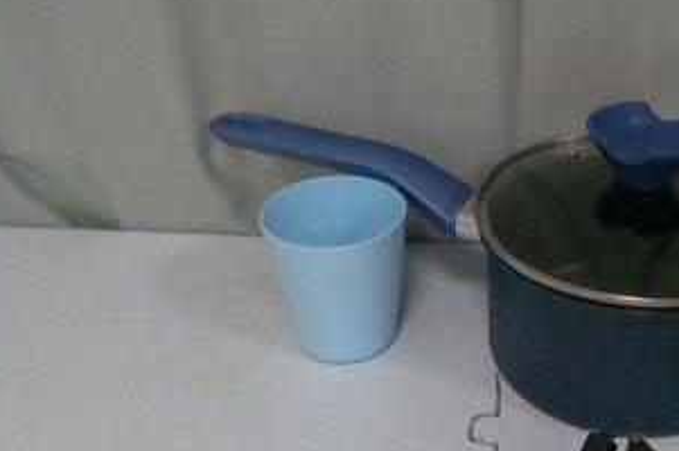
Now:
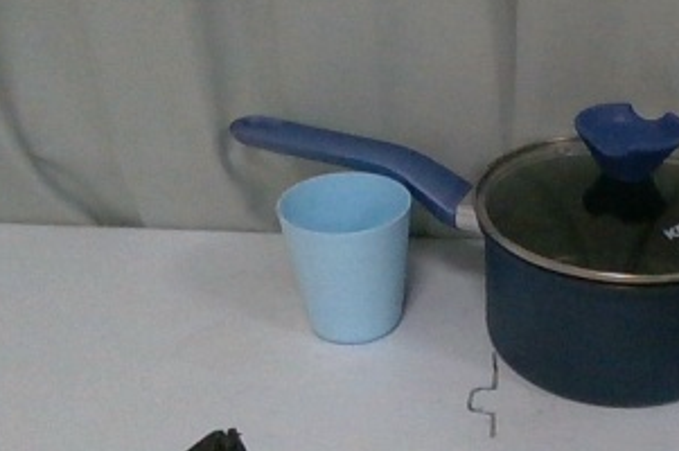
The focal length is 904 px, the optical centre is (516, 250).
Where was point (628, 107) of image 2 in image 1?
[645, 106]
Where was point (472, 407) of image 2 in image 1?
[473, 436]
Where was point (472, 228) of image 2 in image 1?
[473, 239]
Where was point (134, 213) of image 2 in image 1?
[109, 214]
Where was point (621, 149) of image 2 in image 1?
[637, 156]
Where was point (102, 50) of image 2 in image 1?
[69, 42]
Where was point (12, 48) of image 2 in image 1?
out of view
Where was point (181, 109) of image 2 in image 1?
[157, 105]
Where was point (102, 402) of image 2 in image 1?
[68, 430]
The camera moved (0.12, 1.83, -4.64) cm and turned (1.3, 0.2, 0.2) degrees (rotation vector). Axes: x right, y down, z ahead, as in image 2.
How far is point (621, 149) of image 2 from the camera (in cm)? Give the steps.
In image 1: (637, 156)
Lens distortion: small
Without the rotation = (637, 156) rotated by (-1.3, -0.2, -0.2) degrees = (633, 176)
Disparity in y = 176 - 149 = 27 px
Pixels from centre = 176 - 250 = -74 px
Depth = (focal length × move down - pixels from centre × move ahead) / disparity = (904 × 1.83 - (-74) × (-4.64)) / 27 = (1654.32 - 343.36) / 27 = 1310.96 / 27 = 48.6 cm
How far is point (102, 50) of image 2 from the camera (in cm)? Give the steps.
In image 1: (69, 42)
Lens distortion: small
Without the rotation = (69, 42) rotated by (-1.3, -0.2, -0.2) degrees = (67, 65)
Disparity in x = 67 - 102 = -35 px
Pixels from centre = 67 - 516 = -449 px
Depth = (focal length × move right - pixels from centre × move ahead) / disparity = (904 × 0.12 - (-449) × (-4.64)) / (-35) = (108.48 - 2083.36) / (-35) = -1974.88 / (-35) = 56.4 cm
